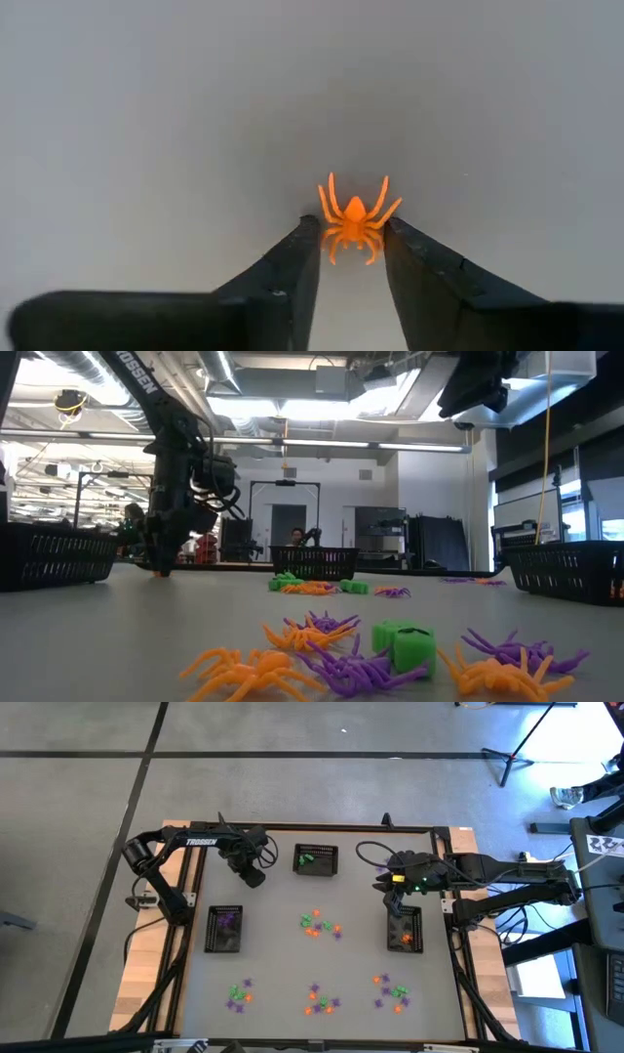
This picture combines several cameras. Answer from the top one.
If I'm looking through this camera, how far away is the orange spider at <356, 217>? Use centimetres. 10.8 cm, roughly.
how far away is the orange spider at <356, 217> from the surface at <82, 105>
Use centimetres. Just about 9.6 cm.
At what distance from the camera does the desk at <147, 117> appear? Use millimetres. The camera is 101 mm from the desk at <147, 117>.
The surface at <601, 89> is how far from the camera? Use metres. 0.087 m from the camera.
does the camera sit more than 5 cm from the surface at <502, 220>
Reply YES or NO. YES
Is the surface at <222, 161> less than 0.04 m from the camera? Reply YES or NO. NO
